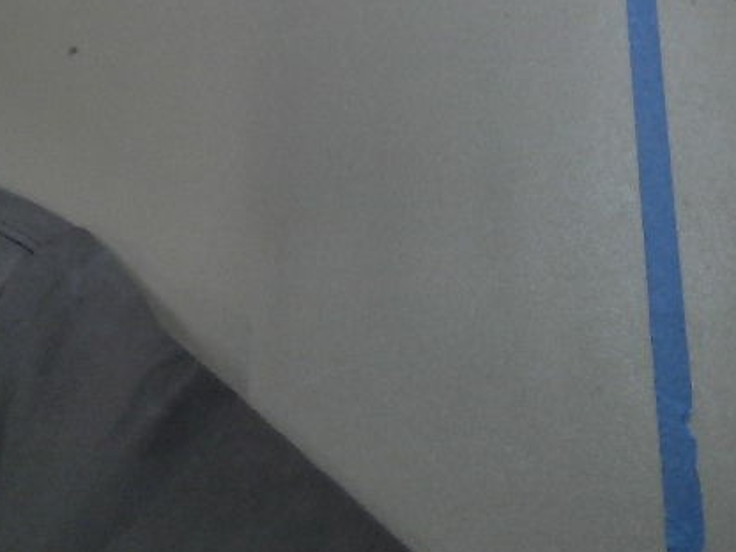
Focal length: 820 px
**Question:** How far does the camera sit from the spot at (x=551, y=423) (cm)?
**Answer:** The camera is 23.1 cm from the spot at (x=551, y=423).

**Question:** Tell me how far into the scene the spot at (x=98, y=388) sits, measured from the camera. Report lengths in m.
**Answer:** 0.262 m.

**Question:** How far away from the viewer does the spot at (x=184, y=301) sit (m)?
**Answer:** I'd say 0.270 m.

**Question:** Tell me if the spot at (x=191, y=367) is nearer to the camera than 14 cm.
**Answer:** no

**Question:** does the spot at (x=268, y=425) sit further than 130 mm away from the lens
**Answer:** yes

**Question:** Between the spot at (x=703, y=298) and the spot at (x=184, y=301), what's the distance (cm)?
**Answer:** About 16.2 cm, straight-line.

